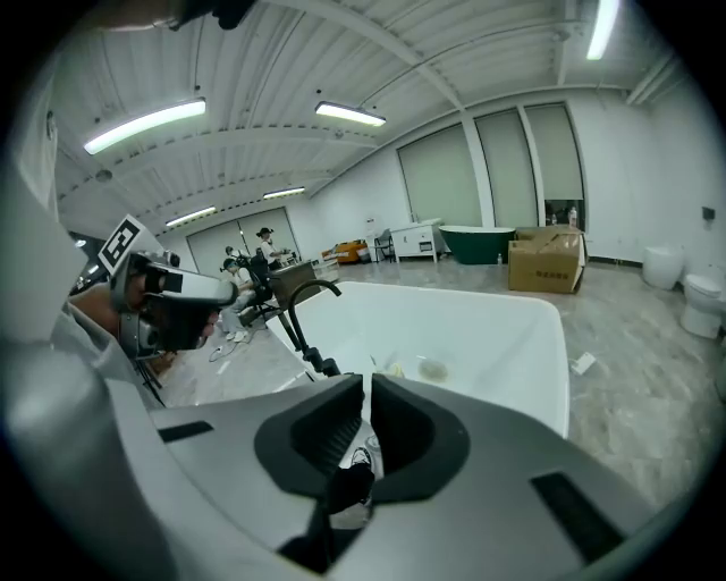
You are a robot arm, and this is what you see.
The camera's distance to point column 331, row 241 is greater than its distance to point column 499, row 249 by 14.5 ft.
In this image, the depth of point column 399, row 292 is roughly 3.6 ft.
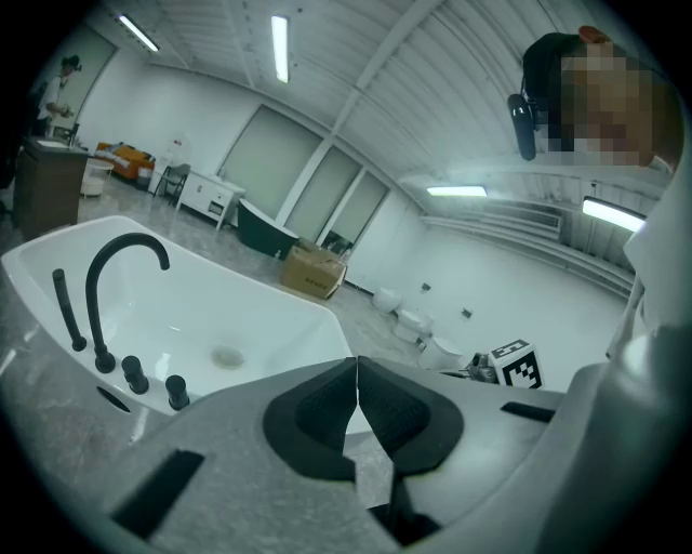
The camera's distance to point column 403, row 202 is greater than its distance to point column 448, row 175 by 5.3 ft.
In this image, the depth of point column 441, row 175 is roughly 7.8 ft.
